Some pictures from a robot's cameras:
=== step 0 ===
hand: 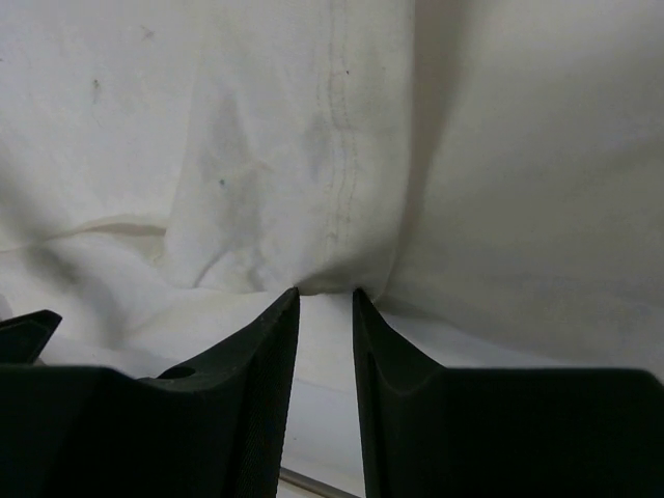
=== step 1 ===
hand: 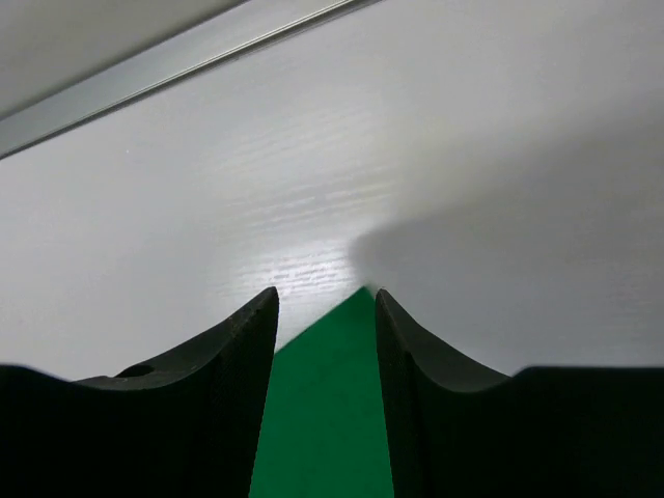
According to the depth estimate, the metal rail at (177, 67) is 20.5 cm from the camera.
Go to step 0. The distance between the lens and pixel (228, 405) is 6.2 cm.
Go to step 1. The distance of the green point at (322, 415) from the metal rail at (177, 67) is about 19.0 cm.
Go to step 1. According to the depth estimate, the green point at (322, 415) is 20.4 cm from the camera.
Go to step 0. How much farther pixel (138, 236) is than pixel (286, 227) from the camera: 6.7 cm.
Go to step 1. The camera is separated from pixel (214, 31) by 19.7 cm.
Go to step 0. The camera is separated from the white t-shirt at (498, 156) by 9.4 cm.
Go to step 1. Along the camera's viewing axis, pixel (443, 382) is 6.9 cm out.
